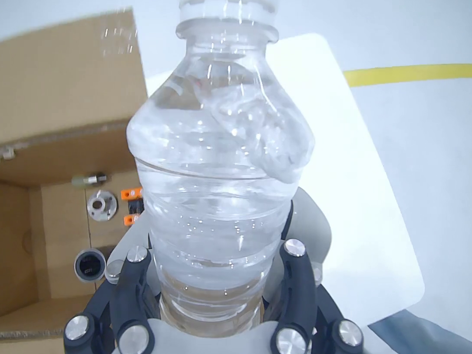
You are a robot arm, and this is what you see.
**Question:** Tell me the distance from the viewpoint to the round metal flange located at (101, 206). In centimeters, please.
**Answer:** Its depth is about 39.6cm.

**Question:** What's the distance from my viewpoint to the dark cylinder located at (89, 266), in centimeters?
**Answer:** Around 35.3cm.

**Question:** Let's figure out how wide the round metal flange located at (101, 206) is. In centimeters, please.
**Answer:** I'd estimate 5.5cm.

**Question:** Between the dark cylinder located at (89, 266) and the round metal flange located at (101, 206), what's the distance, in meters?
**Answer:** About 0.104m, straight-line.

